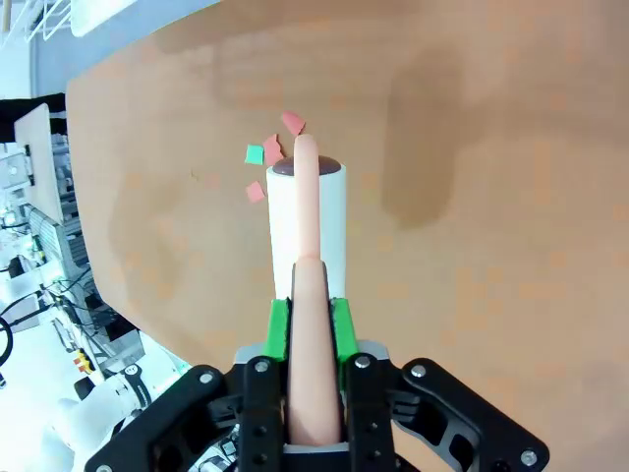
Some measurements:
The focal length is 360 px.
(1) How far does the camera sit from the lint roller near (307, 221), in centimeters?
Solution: Roughly 16.8 cm from the viewpoint.
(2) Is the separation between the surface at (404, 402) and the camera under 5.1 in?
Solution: Yes
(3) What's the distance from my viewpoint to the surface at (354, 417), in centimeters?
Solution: The surface at (354, 417) sits about 8.6 cm away.
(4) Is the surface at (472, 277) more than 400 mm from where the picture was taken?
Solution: No
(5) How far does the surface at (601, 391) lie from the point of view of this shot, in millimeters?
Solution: The surface at (601, 391) sits about 223 mm away.
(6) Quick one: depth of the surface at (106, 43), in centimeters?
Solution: It's about 209.0 cm away.
